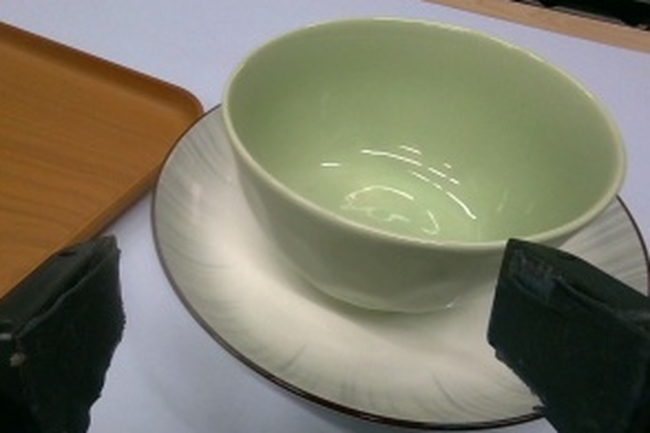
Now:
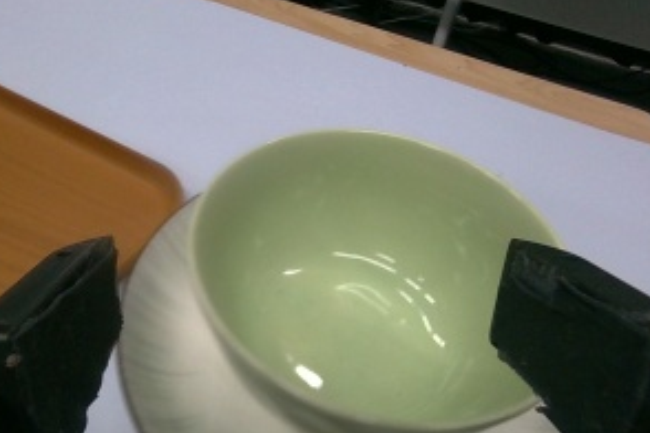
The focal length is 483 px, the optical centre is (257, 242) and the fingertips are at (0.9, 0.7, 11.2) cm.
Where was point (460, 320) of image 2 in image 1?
[493, 198]
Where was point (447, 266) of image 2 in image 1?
[475, 152]
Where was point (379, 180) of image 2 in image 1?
[403, 67]
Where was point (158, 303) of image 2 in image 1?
[190, 203]
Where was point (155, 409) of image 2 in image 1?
[201, 293]
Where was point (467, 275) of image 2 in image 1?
[498, 153]
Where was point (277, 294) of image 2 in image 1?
[306, 190]
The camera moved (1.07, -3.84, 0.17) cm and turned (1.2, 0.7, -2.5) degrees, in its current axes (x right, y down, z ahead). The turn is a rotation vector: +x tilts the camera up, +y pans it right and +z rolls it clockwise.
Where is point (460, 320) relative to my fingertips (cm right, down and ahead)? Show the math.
Same point in image 1: (493, 198)
Lens distortion: small
Without the rotation = (493, 198) rotated by (-1.2, -0.7, 2.5) degrees = (487, 219)
Shift in y = 219 − 320 = -101 px
Pixels from centre = 219 − 242 = -23 px
Depth = (focal length × move down − pixels from centre × move ahead) / shift = (483 × (-3.84) − (-23) × 0.17) / (-101) = (-1854.72 − (-3.91)) / (-101) = -1850.81 / (-101) = 18.3 cm
Right of the camera = (x − centre x) × depth / focal length = (460 − 257) × 18.3 / 483 = 7.7 cm
Down from the camera = (y − centre y) × depth / focal length = (320 − 242) × 18.3 / 483 = 3.0 cm
From the fingertips = (right, down, depth) − fingertips = (7.7, 3.0, 18.3) − (0.9, 0.7, 11.2) = (6.8, 2.3, 7.1) cm
Would the fingertips close on that exact spot? no
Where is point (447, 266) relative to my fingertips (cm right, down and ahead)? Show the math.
Same point in image 1: (475, 152)
Lens distortion: small
Without the rotation = (475, 152) rotated by (-1.2, -0.7, 2.5) degrees = (471, 172)
Shift in y = 172 − 266 = -94 px
Pixels from centre = 172 − 242 = -70 px
Depth = (focal length × move down − pixels from centre × move ahead) / shift = (483 × (-3.84) − (-70) × 0.17) / (-94) = (-1854.72 − (-11.9)) / (-94) = -1842.82 / (-94) = 19.6 cm
Right of the camera = (x − centre x) × depth / focal length = (447 − 257) × 19.6 / 483 = 7.7 cm
Down from the camera = (y − centre y) × depth / focal length = (266 − 242) × 19.6 / 483 = 1.0 cm
From the fingertips = (right, down, depth) − fingertips = (7.7, 1.0, 19.6) − (0.9, 0.7, 11.2) = (6.8, 0.3, 8.4) cm
Would the fingertips close on that exact spot? no
